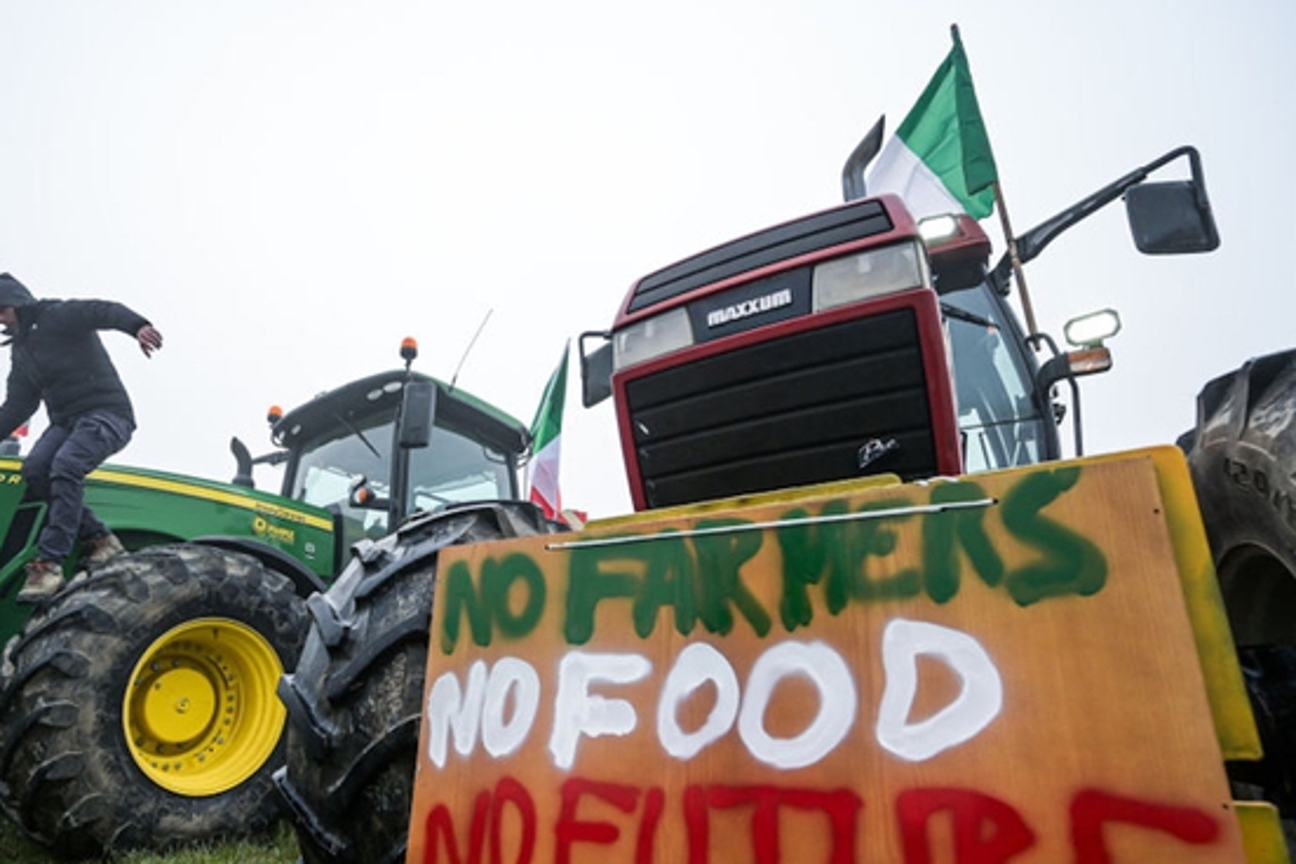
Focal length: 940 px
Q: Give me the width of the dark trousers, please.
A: 0.32 m
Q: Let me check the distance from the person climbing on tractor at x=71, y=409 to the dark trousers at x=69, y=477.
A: 0.45 m
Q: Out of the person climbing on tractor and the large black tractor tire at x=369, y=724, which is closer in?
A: The large black tractor tire
